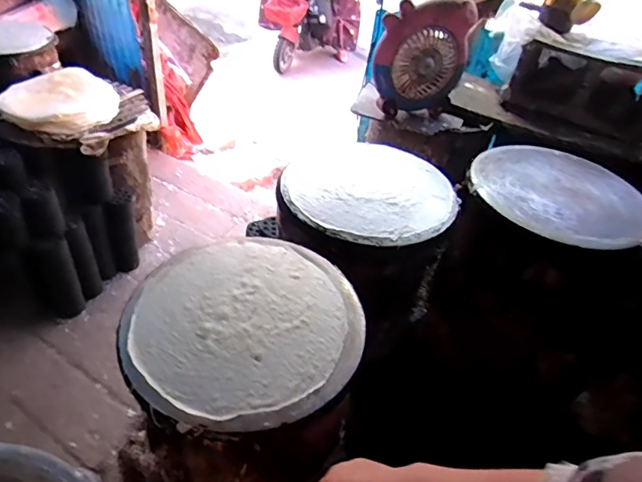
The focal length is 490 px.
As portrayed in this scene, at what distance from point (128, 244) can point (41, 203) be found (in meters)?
0.504

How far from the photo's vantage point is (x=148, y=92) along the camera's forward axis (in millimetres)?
2479

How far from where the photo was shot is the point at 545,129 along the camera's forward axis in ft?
4.572

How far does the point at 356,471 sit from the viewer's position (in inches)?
20.98

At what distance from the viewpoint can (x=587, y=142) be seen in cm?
138.0

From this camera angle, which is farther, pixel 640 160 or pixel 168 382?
pixel 640 160

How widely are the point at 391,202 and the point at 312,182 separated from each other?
172 millimetres

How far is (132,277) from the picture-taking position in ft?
6.455

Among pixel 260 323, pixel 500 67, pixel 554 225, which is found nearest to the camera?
pixel 260 323

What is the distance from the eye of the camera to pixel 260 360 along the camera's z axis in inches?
27.82

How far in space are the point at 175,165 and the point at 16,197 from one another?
3.877ft

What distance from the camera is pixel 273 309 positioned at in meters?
0.773

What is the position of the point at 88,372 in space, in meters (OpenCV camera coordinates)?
(-0.800, 0.452, 1.638)

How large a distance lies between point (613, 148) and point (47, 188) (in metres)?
1.651

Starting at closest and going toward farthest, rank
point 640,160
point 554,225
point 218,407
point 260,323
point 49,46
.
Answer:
point 218,407 < point 260,323 < point 554,225 < point 640,160 < point 49,46

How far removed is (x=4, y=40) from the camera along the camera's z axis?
1.629 meters

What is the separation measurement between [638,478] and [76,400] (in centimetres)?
158.0

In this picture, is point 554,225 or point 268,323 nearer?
point 268,323

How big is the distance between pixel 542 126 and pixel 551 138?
0.041 metres

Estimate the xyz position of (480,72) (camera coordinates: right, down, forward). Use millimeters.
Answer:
(543, -576, 1698)

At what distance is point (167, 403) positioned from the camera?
25.57 inches

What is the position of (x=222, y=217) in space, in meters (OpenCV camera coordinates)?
(-0.483, -0.114, 2.347)

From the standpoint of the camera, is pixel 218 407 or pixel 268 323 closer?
pixel 218 407
